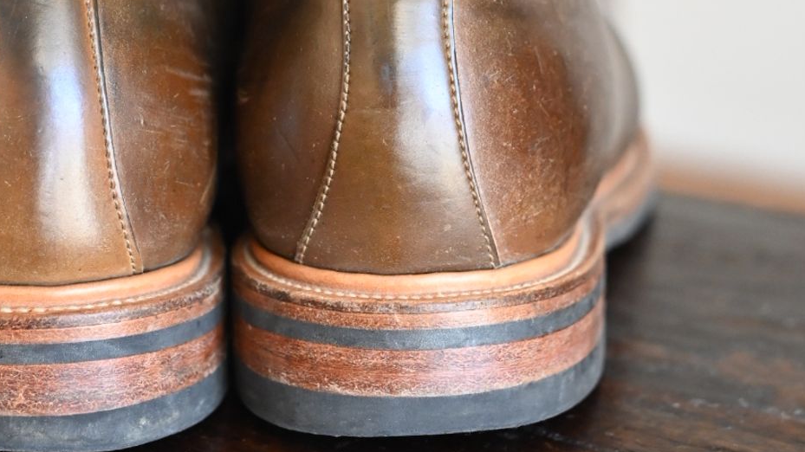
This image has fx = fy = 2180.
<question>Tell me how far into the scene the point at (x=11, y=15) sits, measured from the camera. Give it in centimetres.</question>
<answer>approximately 42 centimetres</answer>
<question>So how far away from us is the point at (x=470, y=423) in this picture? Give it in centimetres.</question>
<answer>approximately 43 centimetres</answer>
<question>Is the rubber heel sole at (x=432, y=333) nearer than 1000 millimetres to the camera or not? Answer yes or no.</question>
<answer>yes</answer>
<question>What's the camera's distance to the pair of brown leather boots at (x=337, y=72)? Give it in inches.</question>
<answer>approximately 17 inches</answer>
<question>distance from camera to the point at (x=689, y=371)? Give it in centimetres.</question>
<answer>approximately 47 centimetres</answer>
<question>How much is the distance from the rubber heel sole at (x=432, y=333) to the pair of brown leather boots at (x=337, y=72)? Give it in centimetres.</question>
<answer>approximately 5 centimetres</answer>
